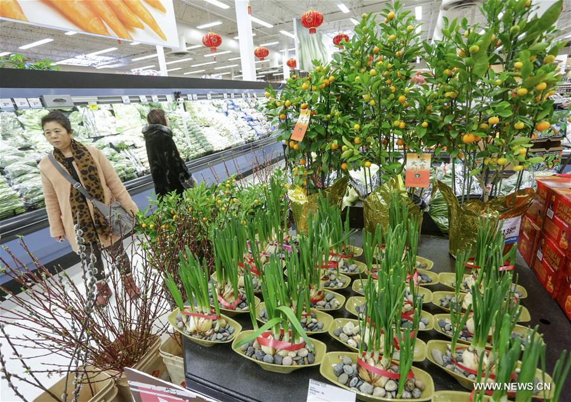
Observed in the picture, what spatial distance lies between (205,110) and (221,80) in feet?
1.99

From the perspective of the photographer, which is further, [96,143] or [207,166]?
[207,166]

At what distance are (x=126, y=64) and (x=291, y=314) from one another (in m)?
22.9

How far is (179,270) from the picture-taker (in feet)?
3.62

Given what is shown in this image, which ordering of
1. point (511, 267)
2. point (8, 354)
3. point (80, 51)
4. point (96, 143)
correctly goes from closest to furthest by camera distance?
1. point (511, 267)
2. point (8, 354)
3. point (96, 143)
4. point (80, 51)

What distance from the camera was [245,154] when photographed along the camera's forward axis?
18.1 feet

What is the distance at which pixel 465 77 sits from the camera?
3.51 ft

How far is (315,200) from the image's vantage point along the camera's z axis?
1587 millimetres

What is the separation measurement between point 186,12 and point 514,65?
14.7 metres

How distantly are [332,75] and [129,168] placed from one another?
2.93 metres

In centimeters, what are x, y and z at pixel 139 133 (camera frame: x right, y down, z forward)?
(-177, -82, 382)

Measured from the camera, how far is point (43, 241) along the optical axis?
2770 millimetres

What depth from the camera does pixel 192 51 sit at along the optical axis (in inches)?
696

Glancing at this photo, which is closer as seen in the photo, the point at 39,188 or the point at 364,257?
the point at 364,257

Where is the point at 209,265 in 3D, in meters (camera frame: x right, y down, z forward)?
(-0.34, 0.29, 1.43)

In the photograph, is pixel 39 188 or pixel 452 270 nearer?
pixel 452 270

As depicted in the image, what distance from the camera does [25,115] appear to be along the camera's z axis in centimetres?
277

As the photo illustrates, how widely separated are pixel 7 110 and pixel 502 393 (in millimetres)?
3356

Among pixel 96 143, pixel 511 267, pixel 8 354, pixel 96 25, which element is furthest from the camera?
pixel 96 143

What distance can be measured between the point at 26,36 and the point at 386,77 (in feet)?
54.9

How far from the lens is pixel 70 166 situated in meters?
2.06

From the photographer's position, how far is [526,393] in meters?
0.61

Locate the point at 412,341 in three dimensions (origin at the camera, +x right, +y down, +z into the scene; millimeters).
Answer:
(309, 344, 769)
